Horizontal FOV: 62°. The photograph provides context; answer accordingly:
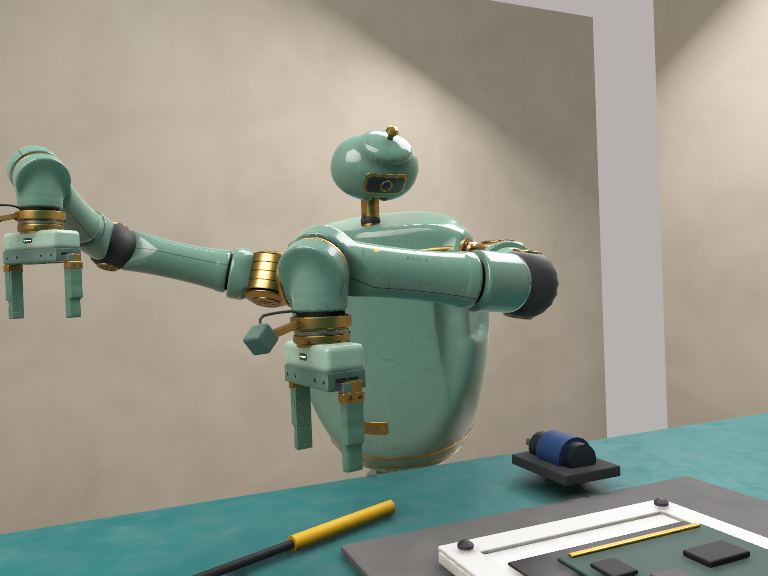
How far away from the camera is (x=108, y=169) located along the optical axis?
281.1cm

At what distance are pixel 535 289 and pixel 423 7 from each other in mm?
3003

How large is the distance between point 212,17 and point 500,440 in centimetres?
261.8

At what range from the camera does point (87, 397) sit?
2.770 m

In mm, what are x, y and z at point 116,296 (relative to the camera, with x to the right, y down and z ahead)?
(-1170, 37, 2819)

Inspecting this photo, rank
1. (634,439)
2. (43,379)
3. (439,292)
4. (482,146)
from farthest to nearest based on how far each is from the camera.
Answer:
(482,146), (43,379), (634,439), (439,292)

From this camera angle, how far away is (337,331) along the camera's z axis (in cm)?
70.7

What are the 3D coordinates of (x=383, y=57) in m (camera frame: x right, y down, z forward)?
(-0.003, -1.190, 3.327)

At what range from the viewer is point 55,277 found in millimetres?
2726

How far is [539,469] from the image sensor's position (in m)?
0.863

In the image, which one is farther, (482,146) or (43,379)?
(482,146)

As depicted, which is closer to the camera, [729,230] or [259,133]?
[729,230]

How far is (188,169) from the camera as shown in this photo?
2943 millimetres

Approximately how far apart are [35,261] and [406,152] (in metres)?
0.626

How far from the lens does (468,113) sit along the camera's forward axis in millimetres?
3521

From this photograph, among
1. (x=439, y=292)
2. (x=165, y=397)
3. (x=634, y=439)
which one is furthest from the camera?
(x=165, y=397)

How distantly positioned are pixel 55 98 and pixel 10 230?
1.936 feet

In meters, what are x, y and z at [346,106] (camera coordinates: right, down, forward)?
(-0.189, -0.914, 3.245)

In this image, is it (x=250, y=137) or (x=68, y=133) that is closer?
(x=68, y=133)

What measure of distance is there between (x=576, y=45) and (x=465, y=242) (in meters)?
3.131

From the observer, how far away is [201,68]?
297.0cm

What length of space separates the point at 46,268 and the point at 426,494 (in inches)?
94.12

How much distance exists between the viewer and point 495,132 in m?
3.588
